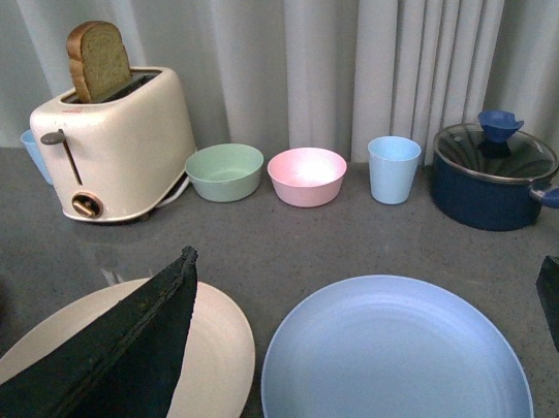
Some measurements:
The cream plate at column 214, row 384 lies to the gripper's left.
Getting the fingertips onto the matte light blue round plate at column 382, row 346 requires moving 4.0 cm right, 26.3 cm down and 17.8 cm forward.
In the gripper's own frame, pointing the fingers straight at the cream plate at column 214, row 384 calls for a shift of 10.7 cm left and 25.7 cm down.
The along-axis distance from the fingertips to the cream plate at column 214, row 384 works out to 13.5 cm.
